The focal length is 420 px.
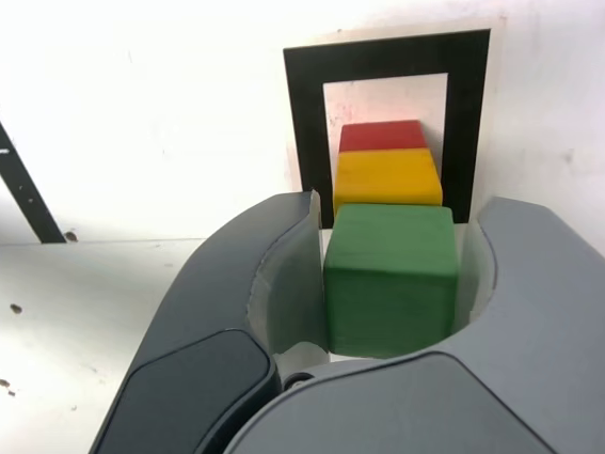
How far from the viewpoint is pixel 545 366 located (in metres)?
0.058

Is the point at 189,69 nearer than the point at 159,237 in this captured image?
Yes

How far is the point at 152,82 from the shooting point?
222mm

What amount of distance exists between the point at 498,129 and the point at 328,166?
92mm

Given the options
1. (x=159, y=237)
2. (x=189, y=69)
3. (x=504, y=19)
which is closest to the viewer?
(x=504, y=19)

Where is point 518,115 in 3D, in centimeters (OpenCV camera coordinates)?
(10.9, -5.6, 20.8)

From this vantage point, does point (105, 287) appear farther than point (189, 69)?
Yes

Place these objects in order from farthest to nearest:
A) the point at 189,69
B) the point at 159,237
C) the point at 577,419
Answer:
the point at 159,237
the point at 189,69
the point at 577,419

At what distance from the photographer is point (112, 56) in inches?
8.52

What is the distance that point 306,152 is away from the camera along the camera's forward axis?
233 mm

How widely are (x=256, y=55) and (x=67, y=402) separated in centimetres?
38.2

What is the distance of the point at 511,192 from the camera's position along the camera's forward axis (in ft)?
0.758

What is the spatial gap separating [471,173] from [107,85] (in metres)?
0.203

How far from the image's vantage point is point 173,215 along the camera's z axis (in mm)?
267

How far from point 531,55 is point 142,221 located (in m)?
0.239

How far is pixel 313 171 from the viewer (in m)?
0.239

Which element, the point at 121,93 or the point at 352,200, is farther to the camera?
the point at 121,93

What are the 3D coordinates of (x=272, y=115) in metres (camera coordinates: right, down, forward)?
(-0.016, -0.059, 0.224)

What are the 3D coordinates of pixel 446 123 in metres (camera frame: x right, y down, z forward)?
(0.075, -0.054, 0.215)

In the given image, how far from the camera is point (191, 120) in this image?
0.756 feet

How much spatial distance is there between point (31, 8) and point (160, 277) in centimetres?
17.2

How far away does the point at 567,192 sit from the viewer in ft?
0.745
